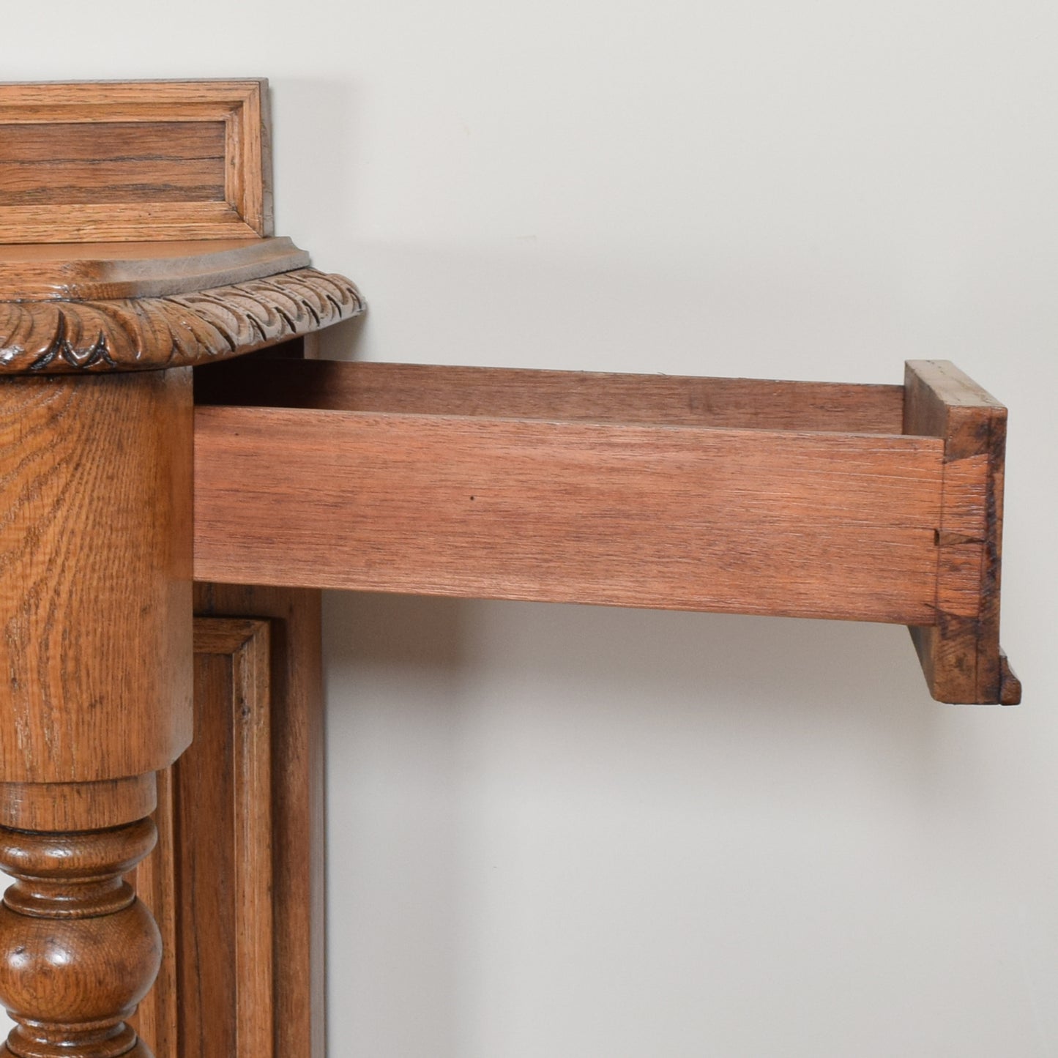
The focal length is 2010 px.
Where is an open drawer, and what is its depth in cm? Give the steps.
Location: (620, 492)
Edges: (195, 460), (1001, 523)
Size in pixels = sqrt((1001 - 195)^2 + (523 - 460)^2) = 808 px
Real size ≈ 34.0 cm
Distance from the camera = focal length * real size / size in pixels = 2010 * 34.0 / 808 = 84.6 cm
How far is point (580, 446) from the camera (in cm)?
83.8
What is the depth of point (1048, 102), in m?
1.109
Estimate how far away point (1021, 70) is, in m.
1.110
